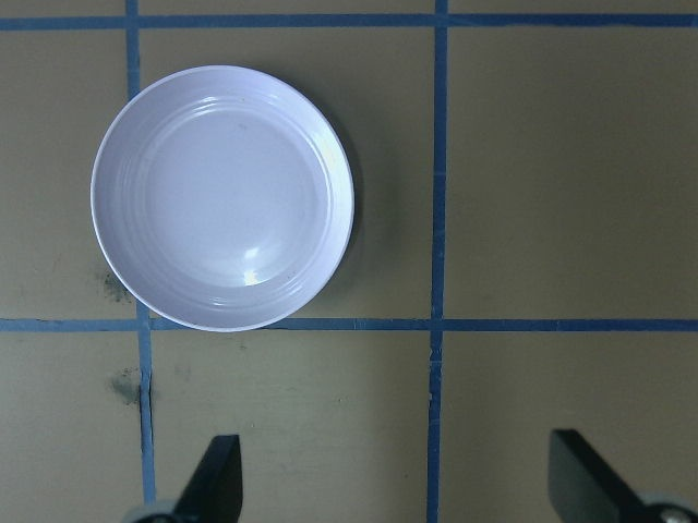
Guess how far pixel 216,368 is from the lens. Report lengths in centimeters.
approx. 42.0 cm
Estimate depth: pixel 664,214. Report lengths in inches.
approx. 15.9 in
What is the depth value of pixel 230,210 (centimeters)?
approx. 40.6 cm
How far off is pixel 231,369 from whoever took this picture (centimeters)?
approx. 42.0 cm
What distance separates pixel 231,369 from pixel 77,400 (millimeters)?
approx. 134 mm
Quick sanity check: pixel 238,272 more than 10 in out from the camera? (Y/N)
Y
